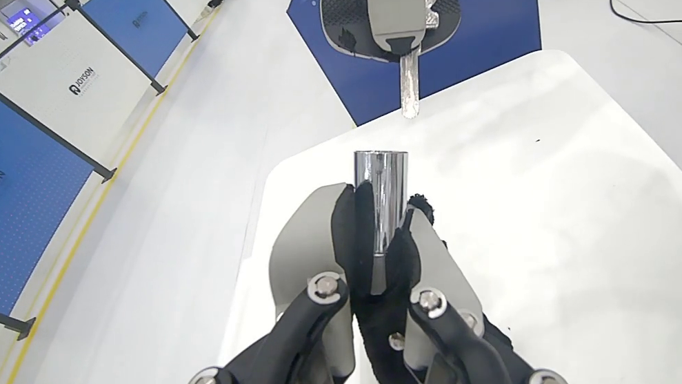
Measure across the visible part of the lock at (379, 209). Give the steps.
Real size ≈ 3.7 cm
Endpoints: (379, 257), (381, 150)
Size in the image = sqrt((381 - 379)^2 + (257 - 150)^2) = 107 px
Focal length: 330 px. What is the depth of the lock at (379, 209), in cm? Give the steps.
Distance = focal length * real size / size in the image = 330 * 3.7 / 107 = 11.4 cm
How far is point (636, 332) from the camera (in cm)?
28.5
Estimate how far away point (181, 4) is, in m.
4.593
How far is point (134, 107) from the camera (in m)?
3.469
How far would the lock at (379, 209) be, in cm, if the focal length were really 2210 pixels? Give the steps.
Distance = focal length * real size / size in the image = 2210 * 3.7 / 107 = 76.4 cm
